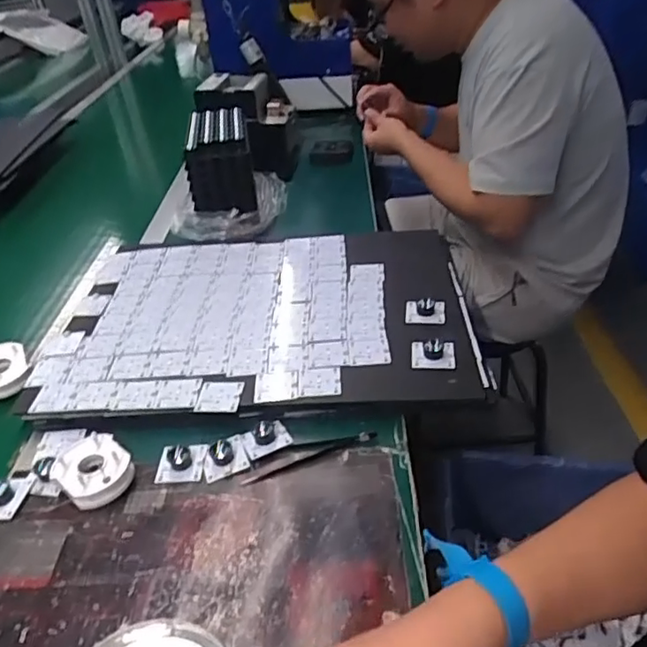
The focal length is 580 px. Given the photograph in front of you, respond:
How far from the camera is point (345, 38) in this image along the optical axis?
1556 mm

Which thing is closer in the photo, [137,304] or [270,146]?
[137,304]

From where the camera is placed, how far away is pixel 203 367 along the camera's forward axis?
63.7 centimetres

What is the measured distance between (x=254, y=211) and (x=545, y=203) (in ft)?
1.562

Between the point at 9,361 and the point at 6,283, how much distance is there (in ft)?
1.104

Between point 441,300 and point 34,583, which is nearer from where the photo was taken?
point 34,583

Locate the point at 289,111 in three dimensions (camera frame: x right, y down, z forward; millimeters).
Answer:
(-71, -442, 1214)

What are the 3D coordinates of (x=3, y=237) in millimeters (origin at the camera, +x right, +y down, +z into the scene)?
(-585, -157, 1062)

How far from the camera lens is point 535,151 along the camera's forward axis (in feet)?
2.915

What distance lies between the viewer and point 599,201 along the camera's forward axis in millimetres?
994

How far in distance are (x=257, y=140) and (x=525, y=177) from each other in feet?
1.911

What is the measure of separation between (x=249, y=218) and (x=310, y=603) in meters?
0.621

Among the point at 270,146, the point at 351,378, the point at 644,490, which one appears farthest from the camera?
the point at 270,146

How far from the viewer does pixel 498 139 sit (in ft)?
2.888

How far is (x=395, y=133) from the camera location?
108.4 cm

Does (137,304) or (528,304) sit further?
(528,304)

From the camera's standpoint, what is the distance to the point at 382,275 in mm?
769

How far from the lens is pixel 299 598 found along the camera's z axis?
0.445 m

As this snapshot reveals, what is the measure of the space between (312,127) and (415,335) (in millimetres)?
939

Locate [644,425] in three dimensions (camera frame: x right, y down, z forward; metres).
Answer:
(0.801, 0.255, 1.451)

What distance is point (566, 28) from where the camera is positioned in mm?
848

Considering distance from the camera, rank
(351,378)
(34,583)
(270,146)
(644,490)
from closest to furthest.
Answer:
(644,490) < (34,583) < (351,378) < (270,146)

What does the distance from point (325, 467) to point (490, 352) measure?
2.413 ft
